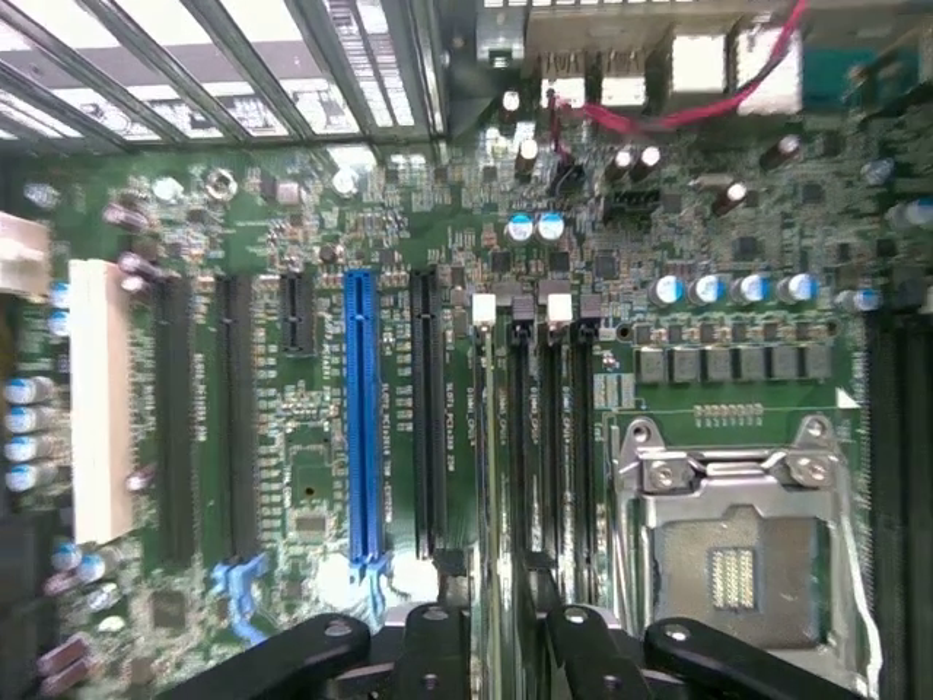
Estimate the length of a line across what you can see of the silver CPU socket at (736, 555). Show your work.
Real size ≈ 7.7 cm
Edge pixels: (613, 558), (856, 554)
Size in the image = √((856 - 613)² + (558 - 554)²) = 243 px
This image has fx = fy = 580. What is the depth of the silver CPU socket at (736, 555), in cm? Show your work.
Depth = focal length · real size / size in the image = 580 · 7.7 / 243 = 18.4 cm
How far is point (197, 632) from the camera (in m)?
0.19
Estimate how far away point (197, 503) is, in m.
0.18
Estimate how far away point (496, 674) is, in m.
0.18
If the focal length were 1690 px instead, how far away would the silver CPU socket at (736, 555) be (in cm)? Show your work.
Depth = focal length · real size / size in the image = 1690 · 7.7 / 243 = 53.6 cm
